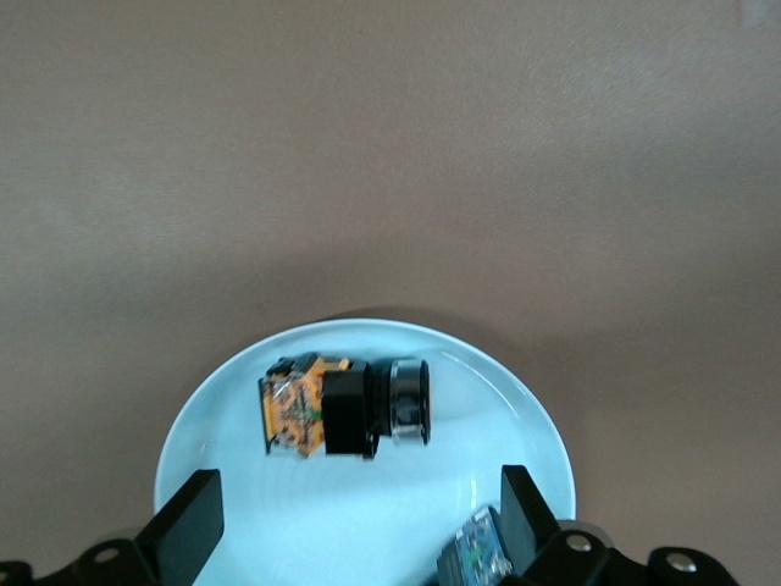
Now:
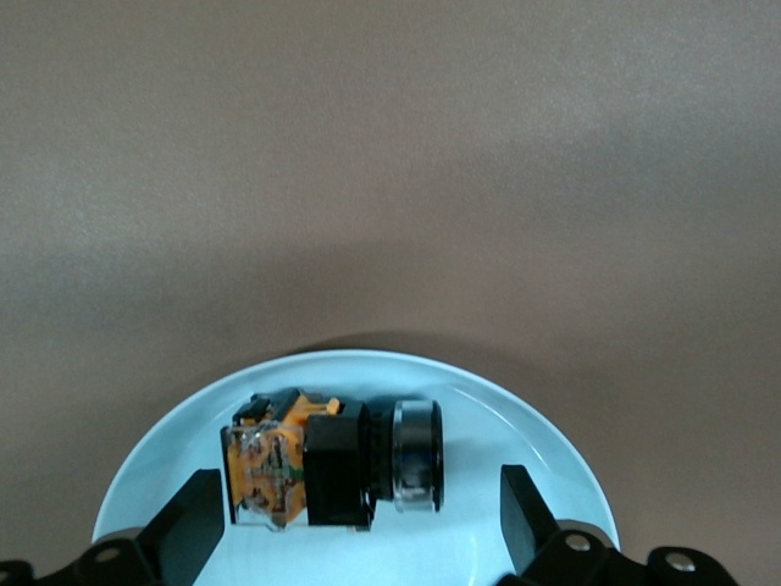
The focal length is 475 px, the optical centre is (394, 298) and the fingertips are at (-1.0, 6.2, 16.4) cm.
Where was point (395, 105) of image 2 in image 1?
[391, 127]
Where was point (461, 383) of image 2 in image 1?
[447, 348]
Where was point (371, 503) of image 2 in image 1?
[374, 440]
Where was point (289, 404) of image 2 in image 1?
[310, 363]
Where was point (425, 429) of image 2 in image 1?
[415, 380]
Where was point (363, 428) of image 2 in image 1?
[368, 381]
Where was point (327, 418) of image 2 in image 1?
[339, 372]
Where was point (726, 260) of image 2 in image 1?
[658, 247]
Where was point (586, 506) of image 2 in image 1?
[547, 447]
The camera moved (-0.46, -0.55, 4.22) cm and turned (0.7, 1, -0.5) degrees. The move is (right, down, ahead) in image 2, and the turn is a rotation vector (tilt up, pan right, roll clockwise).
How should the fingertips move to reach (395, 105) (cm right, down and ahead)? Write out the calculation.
In image 1: (391, 127)
Lens distortion: small
With the camera's turn undone = (391, 127) rotated by (-0.7, -1, 0.5) degrees = (384, 133)
Shift in y = 133 - 105 = 28 px
Pixels from centre = 133 - 298 = -165 px
Depth = (focal length * move down - pixels from centre * move ahead) / shift = (475 * (-0.55) - (-165) * 4.22) / 28 = (-261.25 - (-696.3)) / 28 = 435.05 / 28 = 15.5 cm
Right of the camera = (x - centre x) * depth / focal length = (395 - 394) * 15.5 / 475 = 0.0 cm
Down from the camera = (y - centre y) * depth / focal length = (105 - 298) * 15.5 / 475 = -6.3 cm
From the fingertips = (right, down, depth) - fingertips = (0.0, -6.3, 15.5) - (-1.0, 6.2, 16.4) = (1.0, -12.5, -0.9) cm
Between the fingers? no
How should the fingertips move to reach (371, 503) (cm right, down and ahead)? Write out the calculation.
In image 1: (374, 440)
Lens distortion: small
With the camera's turn undone = (374, 440) rotated by (-0.7, -1, 0.5) degrees = (364, 446)
Shift in y = 446 - 503 = -57 px
Pixels from centre = 446 - 298 = 148 px
Depth = (focal length * move down - pixels from centre * move ahead) / shift = (475 * (-0.55) - 148 * 4.22) / (-57) = (-261.25 - 624.56) / (-57) = -885.81 / (-57) = 15.5 cm
Right of the camera = (x - centre x) * depth / focal length = (371 - 394) * 15.5 / 475 = -0.8 cm
Down from the camera = (y - centre y) * depth / focal length = (503 - 298) * 15.5 / 475 = 6.7 cm
From the fingertips = (right, down, depth) - fingertips = (-0.8, 6.7, 15.5) - (-1.0, 6.2, 16.4) = (0.2, 0.5, -0.9) cm
Between the fingers? yes
